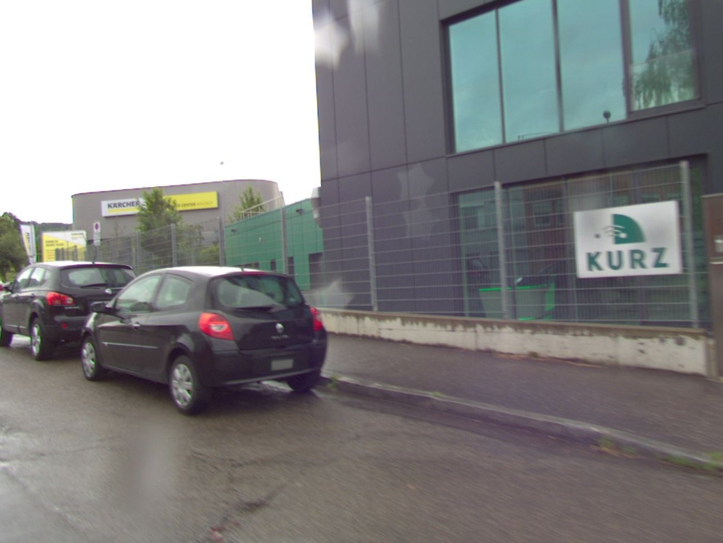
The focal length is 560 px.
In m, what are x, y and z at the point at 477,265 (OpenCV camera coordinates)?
(1.73, -0.10, 8.22)

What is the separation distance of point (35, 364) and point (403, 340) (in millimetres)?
5708

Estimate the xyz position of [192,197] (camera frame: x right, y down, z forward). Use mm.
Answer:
(-16110, -6915, 54061)

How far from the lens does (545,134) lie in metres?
11.5

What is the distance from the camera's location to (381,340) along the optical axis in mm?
9378

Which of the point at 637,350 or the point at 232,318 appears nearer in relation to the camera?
the point at 232,318

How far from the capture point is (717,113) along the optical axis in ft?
31.3

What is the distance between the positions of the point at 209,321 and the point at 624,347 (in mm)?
4919

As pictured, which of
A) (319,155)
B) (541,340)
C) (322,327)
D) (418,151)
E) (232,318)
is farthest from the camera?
(319,155)

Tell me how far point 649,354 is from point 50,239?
154 feet

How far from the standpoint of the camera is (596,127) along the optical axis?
10.9m

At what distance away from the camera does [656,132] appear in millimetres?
10160

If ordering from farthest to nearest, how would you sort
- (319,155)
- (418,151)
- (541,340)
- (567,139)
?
(319,155), (418,151), (567,139), (541,340)

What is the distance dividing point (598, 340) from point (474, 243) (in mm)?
2222

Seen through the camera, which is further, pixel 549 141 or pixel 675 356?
pixel 549 141

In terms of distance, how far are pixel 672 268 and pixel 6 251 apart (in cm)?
5751

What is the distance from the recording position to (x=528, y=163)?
1177 centimetres

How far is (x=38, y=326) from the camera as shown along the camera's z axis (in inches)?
373

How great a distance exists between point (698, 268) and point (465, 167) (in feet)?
22.8

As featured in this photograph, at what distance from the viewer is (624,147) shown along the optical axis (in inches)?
417

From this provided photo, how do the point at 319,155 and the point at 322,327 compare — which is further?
the point at 319,155

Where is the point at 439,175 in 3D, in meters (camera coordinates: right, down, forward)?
(1.87, -2.21, 13.11)

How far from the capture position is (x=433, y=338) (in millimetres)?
8663
